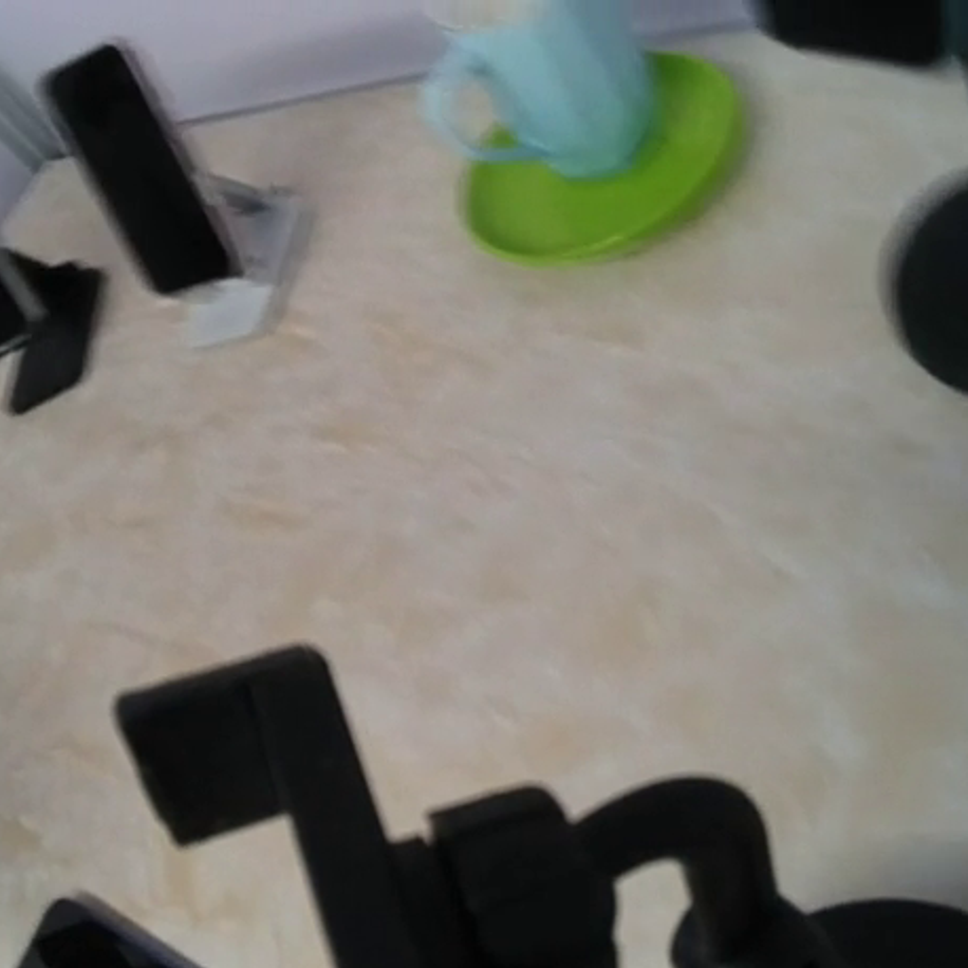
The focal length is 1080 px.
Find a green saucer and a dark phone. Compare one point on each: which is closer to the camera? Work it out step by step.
Green saucer: at (535, 216), depth: about 53.3 cm
Dark phone: at (87, 962), depth: about 42.9 cm
Compare the depths: 42.9 < 53.3
Closer: dark phone
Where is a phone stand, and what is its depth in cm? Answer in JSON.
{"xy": [267, 220], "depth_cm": 66.2}
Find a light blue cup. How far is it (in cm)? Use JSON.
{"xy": [563, 72], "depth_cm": 46.2}
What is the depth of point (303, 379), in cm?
57.4
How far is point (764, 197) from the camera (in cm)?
46.8
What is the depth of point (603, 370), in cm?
46.5
